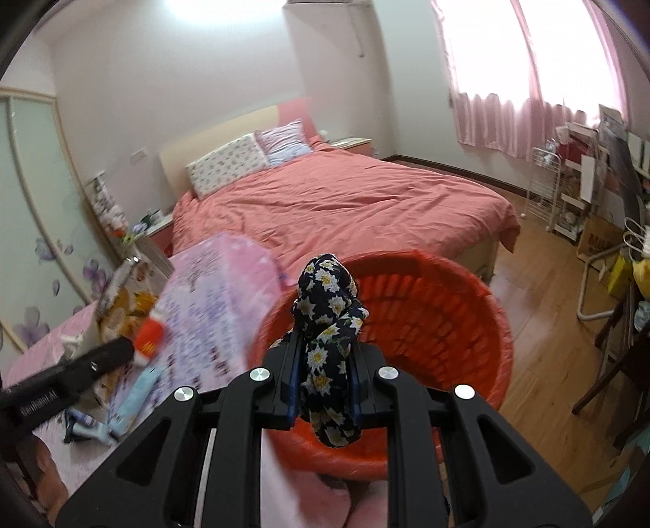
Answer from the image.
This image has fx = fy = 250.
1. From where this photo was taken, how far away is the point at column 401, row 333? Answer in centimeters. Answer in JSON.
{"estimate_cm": 39}
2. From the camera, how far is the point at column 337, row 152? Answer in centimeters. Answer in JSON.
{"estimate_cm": 188}
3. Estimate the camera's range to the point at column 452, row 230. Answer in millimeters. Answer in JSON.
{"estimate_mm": 747}
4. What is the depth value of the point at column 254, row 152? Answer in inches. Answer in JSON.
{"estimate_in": 76}
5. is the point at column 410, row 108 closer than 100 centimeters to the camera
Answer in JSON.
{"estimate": false}
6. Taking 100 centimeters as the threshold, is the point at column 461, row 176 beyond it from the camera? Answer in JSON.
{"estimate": true}
